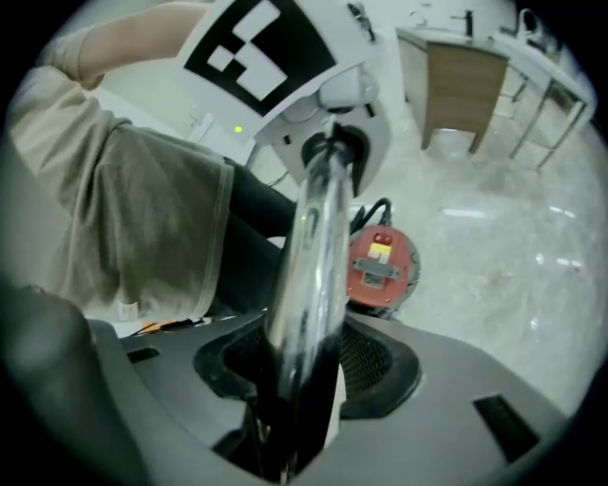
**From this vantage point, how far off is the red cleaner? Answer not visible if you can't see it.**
14.5 inches.

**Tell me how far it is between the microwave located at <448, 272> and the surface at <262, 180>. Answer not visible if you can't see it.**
not visible

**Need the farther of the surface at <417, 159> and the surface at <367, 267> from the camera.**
The surface at <417, 159>.

